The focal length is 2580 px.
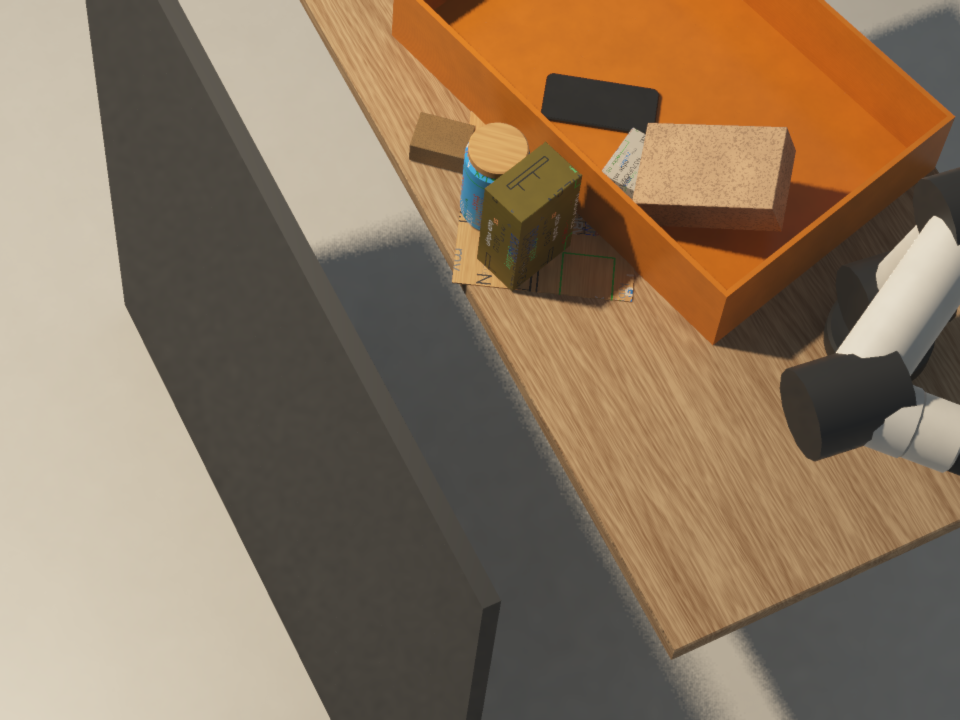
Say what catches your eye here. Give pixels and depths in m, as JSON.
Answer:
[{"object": "phone", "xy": [599, 103], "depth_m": 3.307}]

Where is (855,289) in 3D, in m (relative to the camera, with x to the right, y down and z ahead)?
(0.442, -0.083, 3.038)

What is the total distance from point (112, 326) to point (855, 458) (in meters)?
1.298

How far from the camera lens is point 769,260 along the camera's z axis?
3084 mm

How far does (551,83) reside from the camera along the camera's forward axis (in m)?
3.317

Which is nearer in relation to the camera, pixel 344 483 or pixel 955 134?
pixel 344 483

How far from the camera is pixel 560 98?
3.307m

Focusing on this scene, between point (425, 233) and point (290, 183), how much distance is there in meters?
0.228

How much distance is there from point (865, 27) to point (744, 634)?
1.107 metres

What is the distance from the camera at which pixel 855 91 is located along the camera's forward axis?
332.7 cm

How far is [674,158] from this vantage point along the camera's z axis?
3.165 meters

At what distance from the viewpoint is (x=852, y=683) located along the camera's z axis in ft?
12.134

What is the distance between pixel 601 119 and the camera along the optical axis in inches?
129.75

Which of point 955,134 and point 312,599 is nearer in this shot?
point 312,599

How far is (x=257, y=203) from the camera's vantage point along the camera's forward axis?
274.9cm

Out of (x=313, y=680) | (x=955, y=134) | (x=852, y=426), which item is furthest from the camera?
(x=955, y=134)

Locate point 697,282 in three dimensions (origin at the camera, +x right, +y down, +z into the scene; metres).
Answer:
(0.261, -0.093, 3.093)

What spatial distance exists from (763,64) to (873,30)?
0.939 meters
